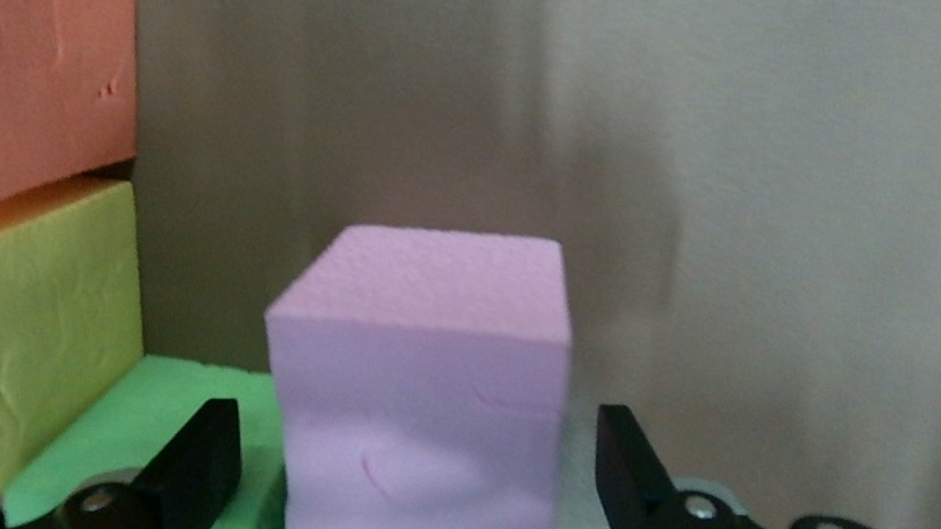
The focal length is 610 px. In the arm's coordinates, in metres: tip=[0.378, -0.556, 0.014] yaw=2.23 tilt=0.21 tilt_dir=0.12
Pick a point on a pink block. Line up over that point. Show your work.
Pink block: pixel (419, 344)
Where the gripper would land: (420, 436)
Offset right in the picture ≈ 0.008 m
Offset up in the picture ≈ 0.048 m
Picture right, in the arm's axes = (cos(yaw), sin(yaw)) = (cos(2.23), sin(2.23)) = (-0.612, 0.790)
Picture up, in the arm's axes = (-sin(yaw), cos(yaw)) = (-0.790, -0.612)
Move = offset right × picture right + offset up × picture up = 0.008 × (-0.612, 0.790) + 0.048 × (-0.790, -0.612) = (-0.043, -0.023) m
New position = tip + move = (0.378, -0.556) + (-0.043, -0.023) = (0.335, -0.579) m
Distance to move = √((-0.043)² + (-0.023)²) = 0.049 m
Lined up before the move (within 0.02 m)? 0.049 ≥ 0.02, so no
